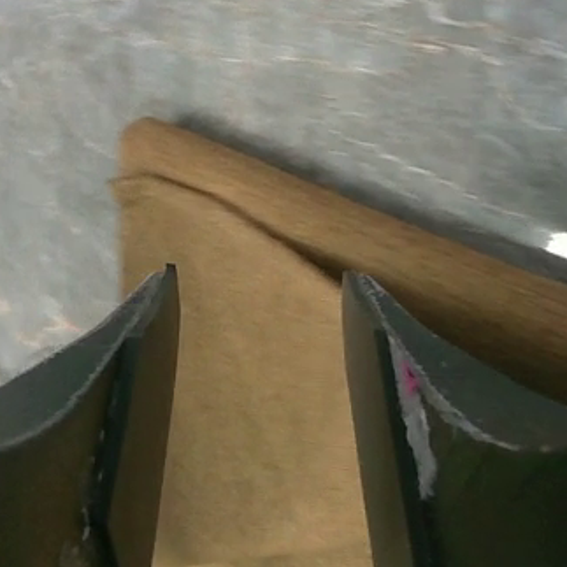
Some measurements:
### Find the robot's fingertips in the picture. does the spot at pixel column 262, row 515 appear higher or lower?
Lower.

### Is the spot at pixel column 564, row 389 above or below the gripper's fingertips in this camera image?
Below.

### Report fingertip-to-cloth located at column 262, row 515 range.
141 mm.

